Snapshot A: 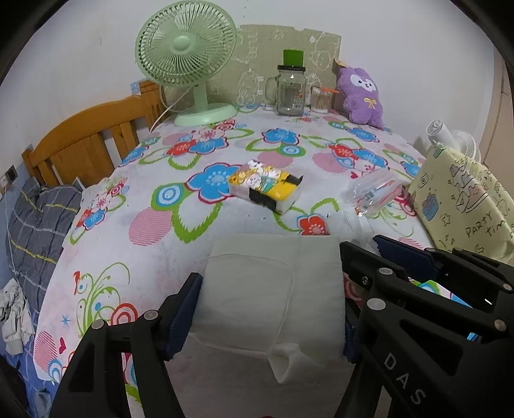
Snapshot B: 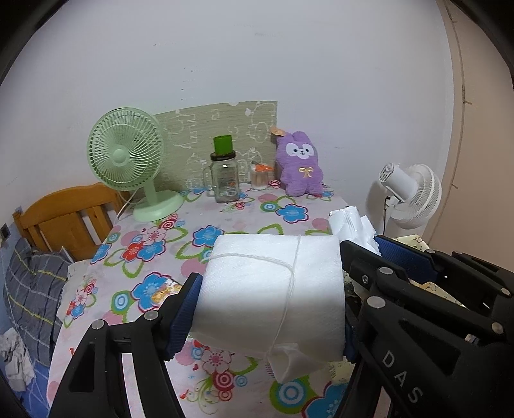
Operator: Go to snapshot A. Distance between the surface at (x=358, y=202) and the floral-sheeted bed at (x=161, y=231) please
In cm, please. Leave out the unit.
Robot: 22.3
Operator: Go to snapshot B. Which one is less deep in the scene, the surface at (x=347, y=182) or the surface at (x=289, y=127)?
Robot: surface at (x=289, y=127)
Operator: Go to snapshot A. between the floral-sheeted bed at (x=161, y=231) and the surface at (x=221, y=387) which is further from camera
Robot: floral-sheeted bed at (x=161, y=231)
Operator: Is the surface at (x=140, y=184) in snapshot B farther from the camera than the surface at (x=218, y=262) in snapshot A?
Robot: Yep.
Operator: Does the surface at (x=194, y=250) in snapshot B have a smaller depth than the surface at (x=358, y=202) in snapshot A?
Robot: Nope.
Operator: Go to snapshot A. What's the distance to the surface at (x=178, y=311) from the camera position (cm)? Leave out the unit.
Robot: 7.6
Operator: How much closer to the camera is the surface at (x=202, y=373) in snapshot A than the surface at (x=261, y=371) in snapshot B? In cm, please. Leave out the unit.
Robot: 9.6
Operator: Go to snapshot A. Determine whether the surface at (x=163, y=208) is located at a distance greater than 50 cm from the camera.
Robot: Nope.
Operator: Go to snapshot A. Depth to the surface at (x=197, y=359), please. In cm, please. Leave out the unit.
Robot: 11.0
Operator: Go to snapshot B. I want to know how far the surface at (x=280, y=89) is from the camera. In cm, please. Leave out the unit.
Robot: 53.0
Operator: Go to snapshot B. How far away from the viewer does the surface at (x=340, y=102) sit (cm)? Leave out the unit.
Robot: 57.1
